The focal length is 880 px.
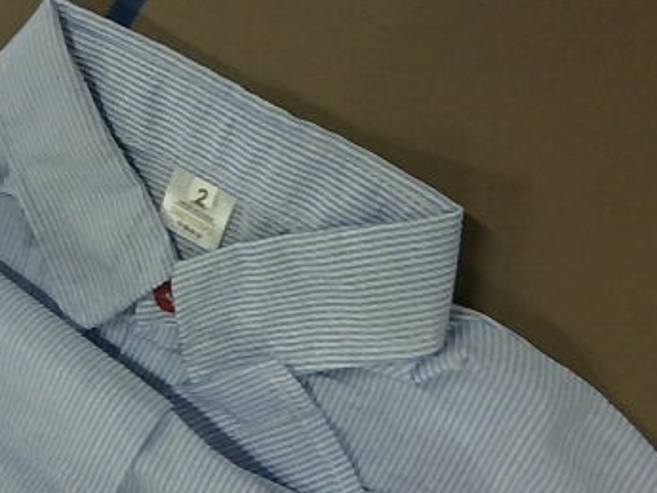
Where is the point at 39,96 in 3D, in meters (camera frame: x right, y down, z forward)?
(-0.105, -0.054, 0.309)

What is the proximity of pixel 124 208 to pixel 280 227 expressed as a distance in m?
0.059

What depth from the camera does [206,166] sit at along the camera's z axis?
306 mm

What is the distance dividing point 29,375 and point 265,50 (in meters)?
0.158

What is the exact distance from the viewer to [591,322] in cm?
29.0

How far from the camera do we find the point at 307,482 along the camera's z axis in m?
0.323

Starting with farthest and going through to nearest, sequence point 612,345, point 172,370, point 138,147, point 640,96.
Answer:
1. point 172,370
2. point 138,147
3. point 612,345
4. point 640,96

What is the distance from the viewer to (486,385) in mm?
292

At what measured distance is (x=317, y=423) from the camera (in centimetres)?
31.6

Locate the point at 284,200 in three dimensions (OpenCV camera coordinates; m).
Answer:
(-0.015, -0.016, 0.302)

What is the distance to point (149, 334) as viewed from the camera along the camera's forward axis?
0.329 metres

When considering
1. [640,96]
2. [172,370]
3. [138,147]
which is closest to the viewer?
[640,96]

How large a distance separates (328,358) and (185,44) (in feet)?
0.391

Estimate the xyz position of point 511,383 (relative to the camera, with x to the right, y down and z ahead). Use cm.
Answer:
(5.7, 4.3, 28.9)

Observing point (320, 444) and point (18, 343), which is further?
point (18, 343)

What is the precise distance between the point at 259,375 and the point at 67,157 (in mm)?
106

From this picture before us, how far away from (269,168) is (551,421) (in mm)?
121

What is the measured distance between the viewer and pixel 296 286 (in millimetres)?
306

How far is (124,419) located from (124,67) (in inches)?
5.15

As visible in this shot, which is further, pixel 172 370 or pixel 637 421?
pixel 172 370

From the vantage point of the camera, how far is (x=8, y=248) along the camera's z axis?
33.5 cm

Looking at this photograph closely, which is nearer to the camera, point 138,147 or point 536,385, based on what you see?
point 536,385

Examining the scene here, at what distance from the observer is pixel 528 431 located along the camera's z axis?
0.292 meters
